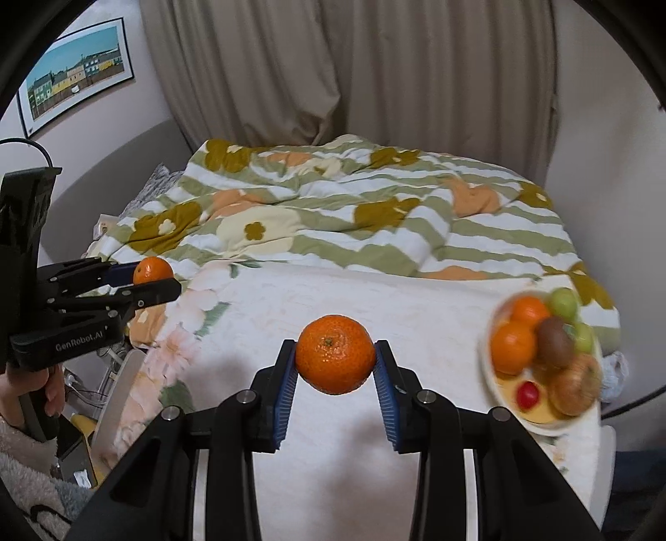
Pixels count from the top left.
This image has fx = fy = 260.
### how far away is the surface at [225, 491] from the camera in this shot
Depth: 39 mm.

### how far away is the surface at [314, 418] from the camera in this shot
Depth: 246 mm.

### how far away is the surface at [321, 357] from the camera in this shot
Depth: 100 mm.

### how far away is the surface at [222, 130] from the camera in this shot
Depth: 1230 mm.

